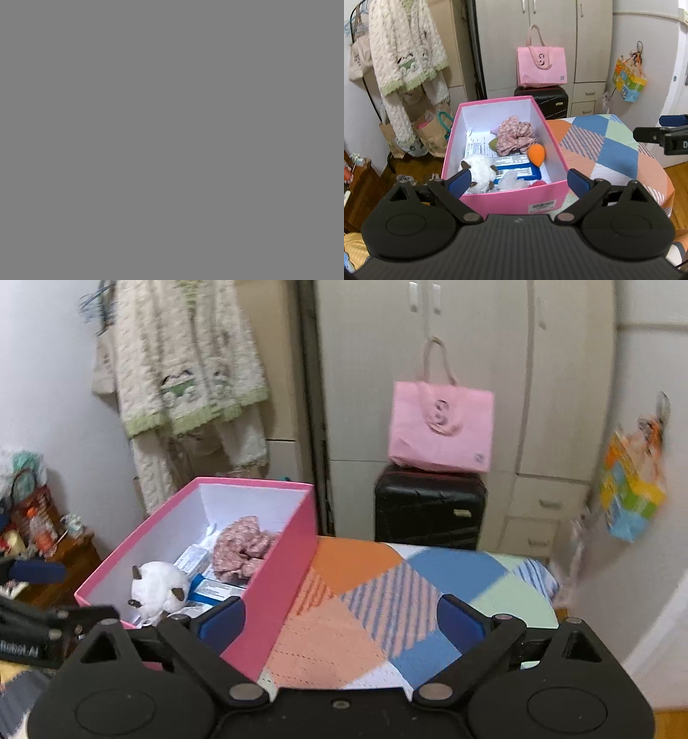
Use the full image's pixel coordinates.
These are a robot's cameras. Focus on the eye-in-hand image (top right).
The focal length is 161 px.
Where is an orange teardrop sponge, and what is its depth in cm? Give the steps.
Location: (536, 152)
Endpoints: (530, 162), (542, 145)
Size in pixels = √((542 - 530)² + (162 - 145)²) = 21 px
Real size ≈ 4.5 cm
Distance from the camera = focal length · real size / size in pixels = 161 · 4.5 / 21 = 34.5 cm
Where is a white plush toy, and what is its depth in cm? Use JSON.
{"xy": [479, 169], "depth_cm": 28.0}
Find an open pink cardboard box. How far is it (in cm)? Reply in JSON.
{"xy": [516, 199], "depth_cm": 22.0}
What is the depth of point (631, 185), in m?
0.078
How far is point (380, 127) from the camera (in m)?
0.944
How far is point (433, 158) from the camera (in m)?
1.280
